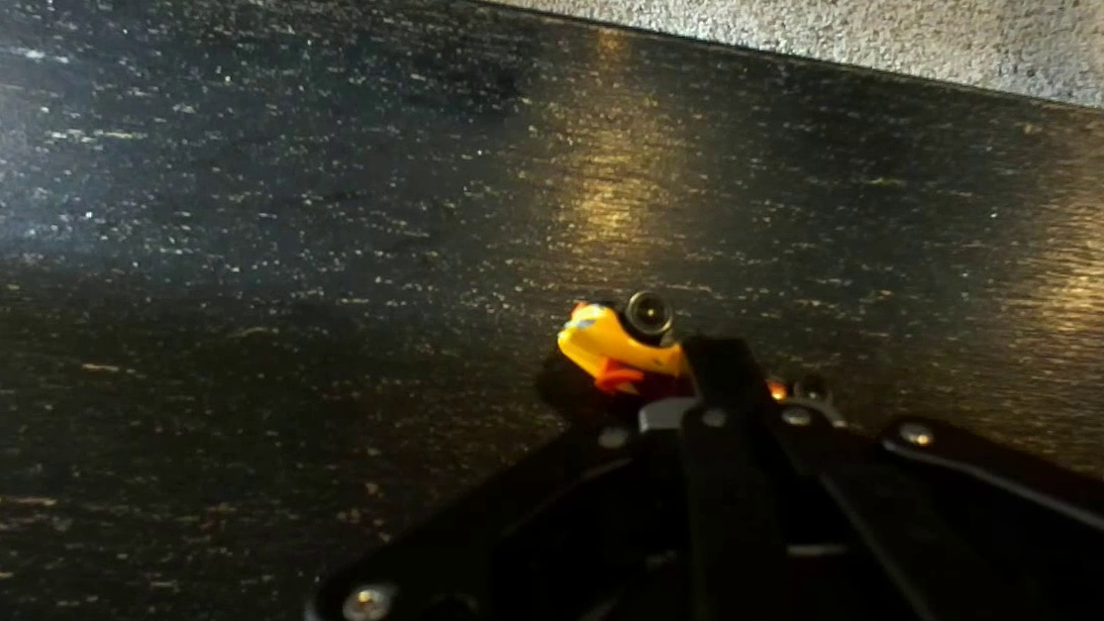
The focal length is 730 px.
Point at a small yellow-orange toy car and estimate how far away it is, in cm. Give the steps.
Location: (617, 343)
Edges: (613, 306), (630, 392)
Apparent span = sqrt((630 - 613)^2 + (392 - 306)^2) = 88 px
True span: about 2.4 cm
Depth = focal length * true span / apparent span = 730 * 2.4 / 88 = 19.9 cm
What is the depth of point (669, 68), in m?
0.228
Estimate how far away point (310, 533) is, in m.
0.175
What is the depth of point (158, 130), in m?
0.193
